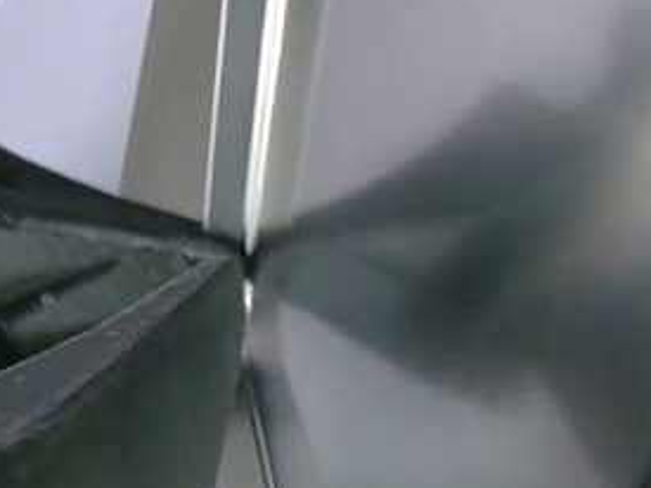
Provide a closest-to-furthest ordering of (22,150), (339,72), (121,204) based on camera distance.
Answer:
(339,72)
(121,204)
(22,150)

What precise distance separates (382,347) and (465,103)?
2.31 inches

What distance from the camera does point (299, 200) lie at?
0.786 feet

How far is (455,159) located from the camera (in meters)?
0.170

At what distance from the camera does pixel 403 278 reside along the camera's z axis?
19.0cm

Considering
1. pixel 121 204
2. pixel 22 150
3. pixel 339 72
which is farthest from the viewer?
pixel 22 150

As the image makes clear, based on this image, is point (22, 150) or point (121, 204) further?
point (22, 150)

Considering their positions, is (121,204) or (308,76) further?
(121,204)

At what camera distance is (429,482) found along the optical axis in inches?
7.16

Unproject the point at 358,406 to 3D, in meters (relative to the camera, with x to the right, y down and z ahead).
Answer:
(0.008, 0.035, 0.209)

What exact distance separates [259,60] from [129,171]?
481mm

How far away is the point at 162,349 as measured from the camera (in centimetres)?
11.5

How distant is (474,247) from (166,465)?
70mm

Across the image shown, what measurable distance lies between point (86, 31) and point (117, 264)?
1.584 feet

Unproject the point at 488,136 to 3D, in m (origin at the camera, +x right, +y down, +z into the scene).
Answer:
(0.028, -0.019, 0.159)

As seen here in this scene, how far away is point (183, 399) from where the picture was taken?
124 mm

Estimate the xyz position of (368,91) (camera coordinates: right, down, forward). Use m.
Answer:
(0.009, -0.034, 0.204)

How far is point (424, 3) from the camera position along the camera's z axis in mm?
178

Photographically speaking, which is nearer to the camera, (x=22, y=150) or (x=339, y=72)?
(x=339, y=72)

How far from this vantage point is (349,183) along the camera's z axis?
214mm

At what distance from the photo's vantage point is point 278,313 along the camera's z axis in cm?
25.0

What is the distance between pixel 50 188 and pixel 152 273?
0.036m

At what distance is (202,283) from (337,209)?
0.091 meters
